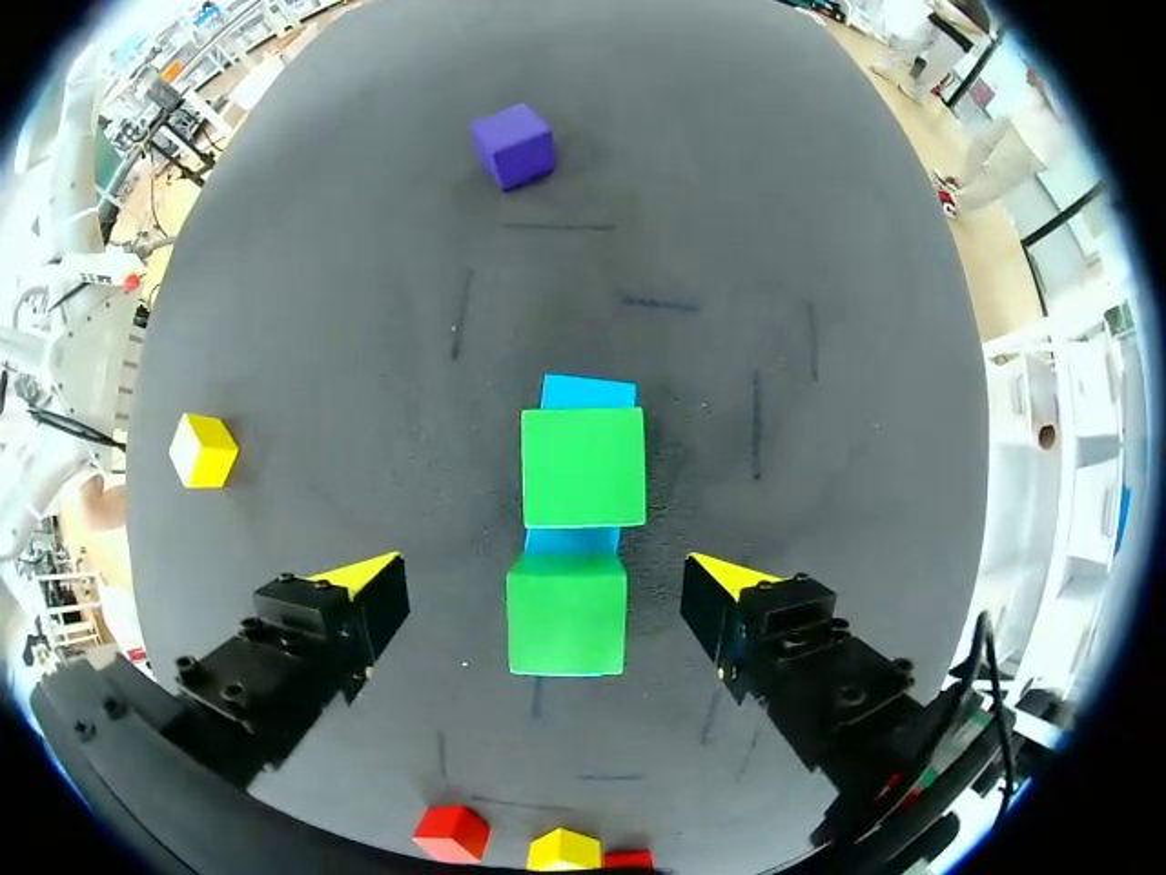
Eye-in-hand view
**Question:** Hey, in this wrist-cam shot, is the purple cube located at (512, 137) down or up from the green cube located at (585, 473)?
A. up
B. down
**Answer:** A

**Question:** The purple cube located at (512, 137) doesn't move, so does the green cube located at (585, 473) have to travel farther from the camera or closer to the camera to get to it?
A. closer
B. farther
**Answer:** B

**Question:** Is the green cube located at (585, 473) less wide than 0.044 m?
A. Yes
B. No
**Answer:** A

